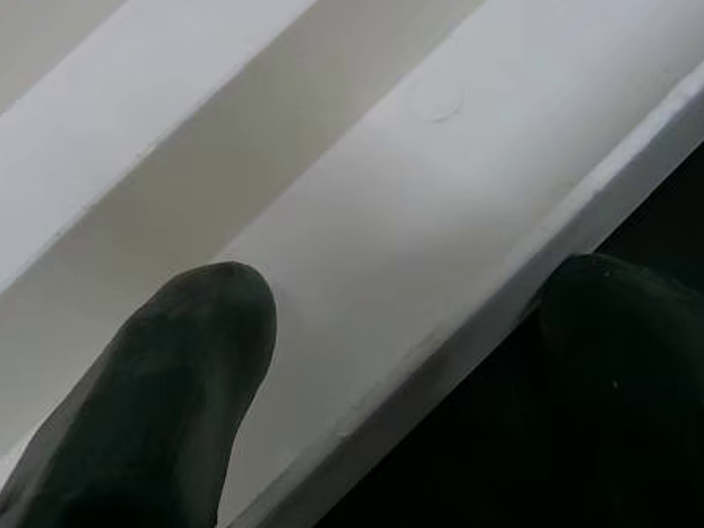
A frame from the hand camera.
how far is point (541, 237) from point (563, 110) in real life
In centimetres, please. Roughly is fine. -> 5 centimetres.
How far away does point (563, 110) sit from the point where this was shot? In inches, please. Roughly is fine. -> 5 inches.
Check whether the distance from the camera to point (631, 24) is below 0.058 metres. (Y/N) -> N.
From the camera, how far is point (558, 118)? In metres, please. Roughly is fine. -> 0.13 metres.
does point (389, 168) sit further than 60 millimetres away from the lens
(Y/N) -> Y.
